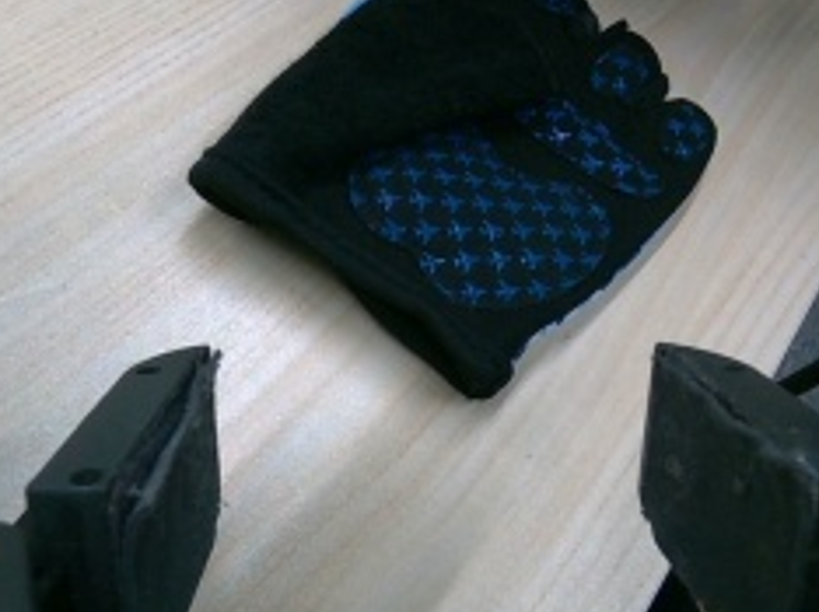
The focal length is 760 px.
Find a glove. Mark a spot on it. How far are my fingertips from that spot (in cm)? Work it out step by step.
Where the fingertips would meet: at (439, 393), depth ~ 11.4 cm
Glove: at (470, 152), depth ~ 16.1 cm
Forward = object depth - fingertip depth = 16.1 - 11.4 = 4.7 cm
Right of the fingertips ~ 1.1 cm
Down from the fingertips ~ -4.8 cm
Straight-line distance = sqrt(forward**2 + right**2 + down**2) = sqrt(4.7**2 + 1.1**2 + (-4.8)**2) = 6.8 cm
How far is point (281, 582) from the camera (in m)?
0.118
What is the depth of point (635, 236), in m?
0.161
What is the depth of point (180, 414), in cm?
8.3
